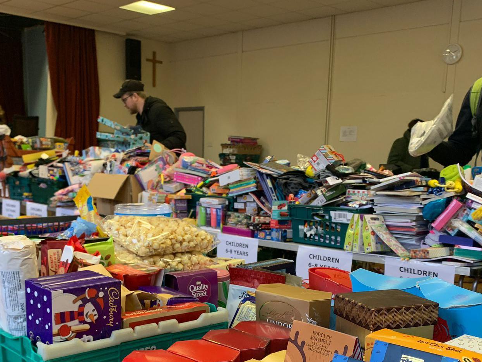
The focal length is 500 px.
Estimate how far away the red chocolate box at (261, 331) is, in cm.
112.8
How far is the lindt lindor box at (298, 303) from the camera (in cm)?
112.8
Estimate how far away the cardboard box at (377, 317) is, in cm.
93.6
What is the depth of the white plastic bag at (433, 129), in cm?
260.7
